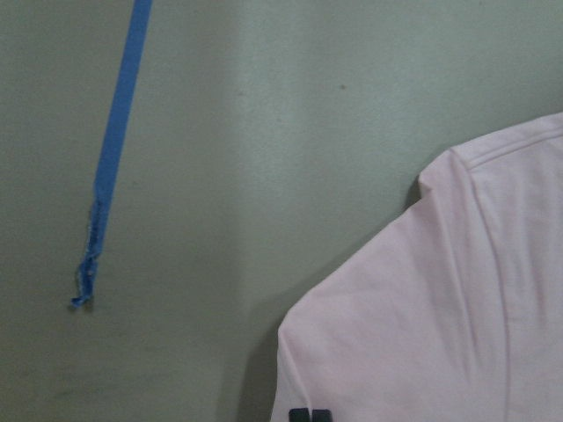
viewer distance to the spot at x=410, y=137 (millimeters): 245
the spot at x=507, y=111 camera depth (millimeters): 262
measured distance the spot at x=507, y=111 to the spot at x=410, y=137 (millimeters): 73
the spot at x=123, y=127 z distance from camera (millimeters): 214
